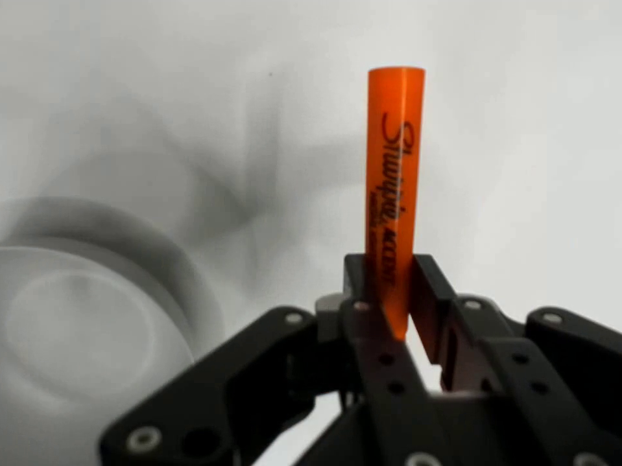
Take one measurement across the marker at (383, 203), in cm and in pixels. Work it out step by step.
True size ≈ 1.6 cm
Opposite edges: (366, 203), (415, 204)
Size in the image = √((415 - 366)² + (204 - 203)²) = 49 px
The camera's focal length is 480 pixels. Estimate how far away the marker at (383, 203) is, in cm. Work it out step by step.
Distance from the camera = focal length · true size / size in the image = 480 · 1.6 / 49 = 15.7 cm
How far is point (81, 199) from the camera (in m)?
0.284
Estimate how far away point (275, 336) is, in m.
0.112
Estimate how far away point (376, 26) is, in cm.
26.8
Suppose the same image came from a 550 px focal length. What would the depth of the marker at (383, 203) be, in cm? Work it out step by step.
Distance from the camera = focal length · true size / size in the image = 550 · 1.6 / 49 = 18.0 cm
